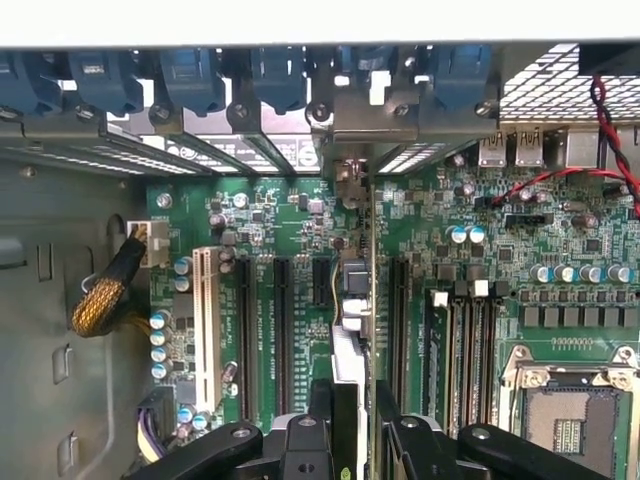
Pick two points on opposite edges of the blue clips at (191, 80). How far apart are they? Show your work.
Physical size ≈ 1.2 cm
Edges: (167, 86), (219, 75)
Size in the image = sqrt((219 - 167)^2 + (86 - 75)^2) = 53 px
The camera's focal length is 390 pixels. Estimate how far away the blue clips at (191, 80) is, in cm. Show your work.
Depth = focal length * physical size / size in the image = 390 * 1.2 / 53 = 8.8 cm
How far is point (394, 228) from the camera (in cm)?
21.0
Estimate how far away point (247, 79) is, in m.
0.10
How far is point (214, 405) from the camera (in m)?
0.21
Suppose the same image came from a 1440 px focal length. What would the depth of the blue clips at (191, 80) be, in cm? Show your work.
Depth = focal length * physical size / size in the image = 1440 * 1.2 / 53 = 32.6 cm
